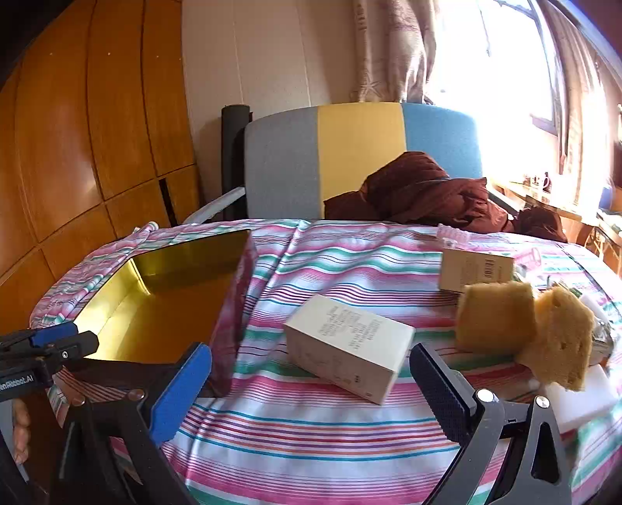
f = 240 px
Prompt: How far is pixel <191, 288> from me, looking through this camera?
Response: Somewhere near 0.351 m.

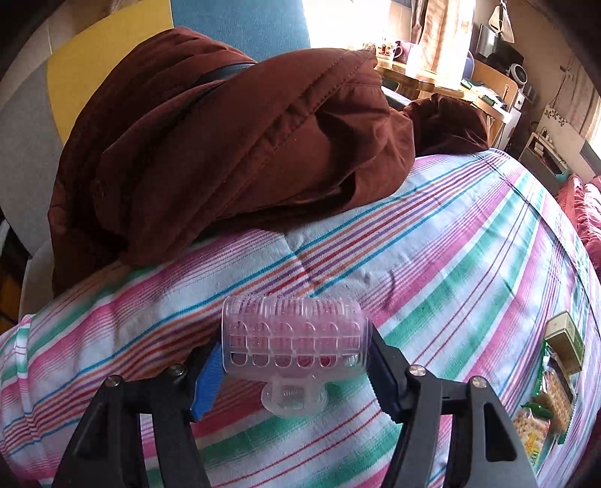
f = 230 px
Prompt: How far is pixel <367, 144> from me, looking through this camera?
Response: Somewhere near 0.107 m.

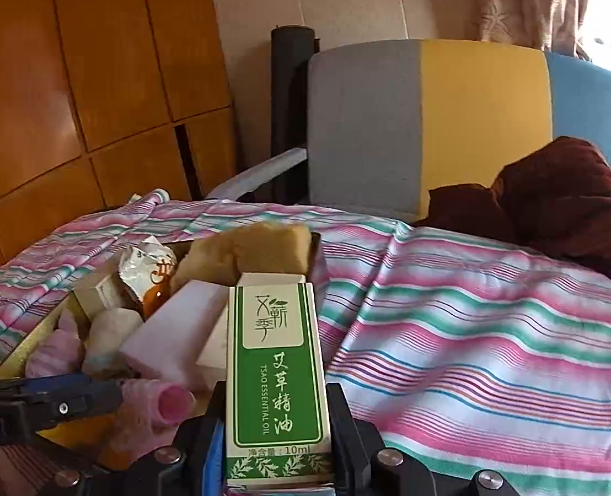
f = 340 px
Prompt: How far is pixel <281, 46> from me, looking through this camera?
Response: Somewhere near 1.087 m.

